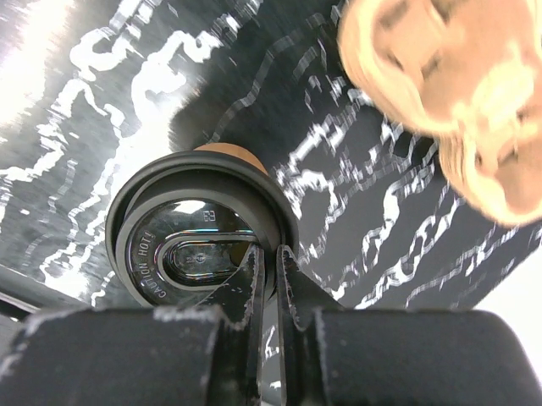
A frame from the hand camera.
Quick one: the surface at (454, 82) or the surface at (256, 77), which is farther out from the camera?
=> The surface at (256, 77)
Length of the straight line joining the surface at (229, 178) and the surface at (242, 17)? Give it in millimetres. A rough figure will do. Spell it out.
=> One hundred forty-five millimetres
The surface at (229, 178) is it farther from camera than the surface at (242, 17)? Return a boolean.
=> False
